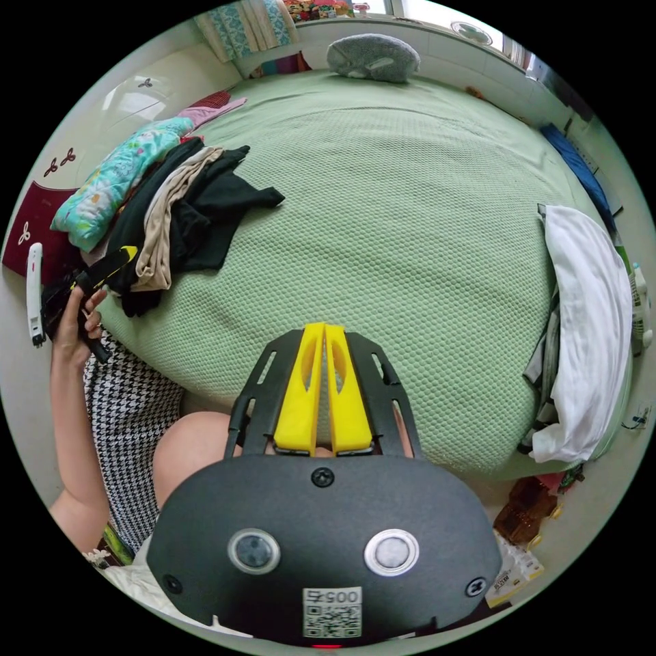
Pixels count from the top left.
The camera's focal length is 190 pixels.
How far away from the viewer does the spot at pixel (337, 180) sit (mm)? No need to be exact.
About 257 millimetres.
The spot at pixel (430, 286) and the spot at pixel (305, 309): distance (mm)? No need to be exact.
About 163 millimetres.
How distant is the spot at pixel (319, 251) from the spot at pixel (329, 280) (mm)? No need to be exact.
About 45 millimetres.
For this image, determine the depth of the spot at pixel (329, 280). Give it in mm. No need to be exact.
About 240 millimetres.
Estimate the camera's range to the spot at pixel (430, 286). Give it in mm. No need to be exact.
About 219 millimetres.
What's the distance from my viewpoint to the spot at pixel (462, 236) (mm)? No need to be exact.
About 215 millimetres.
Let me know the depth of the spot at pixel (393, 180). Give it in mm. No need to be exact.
About 245 millimetres.
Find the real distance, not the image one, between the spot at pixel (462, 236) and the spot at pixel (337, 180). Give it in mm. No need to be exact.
About 215 millimetres.
